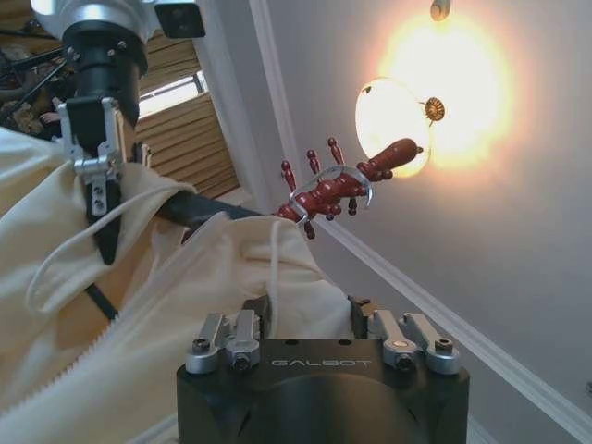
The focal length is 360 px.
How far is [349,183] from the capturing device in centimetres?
111.6

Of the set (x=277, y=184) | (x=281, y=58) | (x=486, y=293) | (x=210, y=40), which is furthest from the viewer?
(x=277, y=184)

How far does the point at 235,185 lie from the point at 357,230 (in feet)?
8.671

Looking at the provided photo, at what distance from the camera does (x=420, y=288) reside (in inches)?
127.07

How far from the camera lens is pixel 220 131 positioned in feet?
17.695

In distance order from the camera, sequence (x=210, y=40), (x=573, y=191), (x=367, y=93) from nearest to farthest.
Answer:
(x=573, y=191), (x=367, y=93), (x=210, y=40)

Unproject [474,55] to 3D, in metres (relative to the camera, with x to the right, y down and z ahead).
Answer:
(0.909, -0.842, 1.785)

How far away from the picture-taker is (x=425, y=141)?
180.3 cm

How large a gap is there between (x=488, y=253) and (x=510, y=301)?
349mm

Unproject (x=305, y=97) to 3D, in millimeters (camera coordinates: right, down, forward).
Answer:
(129, -1214, 3443)

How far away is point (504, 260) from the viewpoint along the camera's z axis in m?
2.223

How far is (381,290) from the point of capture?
142.99 inches

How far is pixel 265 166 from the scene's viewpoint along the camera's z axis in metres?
5.100

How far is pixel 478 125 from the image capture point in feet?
6.388

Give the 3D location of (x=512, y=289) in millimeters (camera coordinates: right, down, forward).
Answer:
(1397, 411, 2277)

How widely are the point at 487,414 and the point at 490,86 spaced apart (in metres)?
2.628

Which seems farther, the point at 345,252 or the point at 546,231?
the point at 345,252

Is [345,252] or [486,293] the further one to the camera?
[345,252]

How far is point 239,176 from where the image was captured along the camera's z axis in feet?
18.391

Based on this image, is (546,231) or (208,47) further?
(208,47)

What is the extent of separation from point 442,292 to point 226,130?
3.580 m

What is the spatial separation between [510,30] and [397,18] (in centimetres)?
70.3

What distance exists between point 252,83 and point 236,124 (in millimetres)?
809
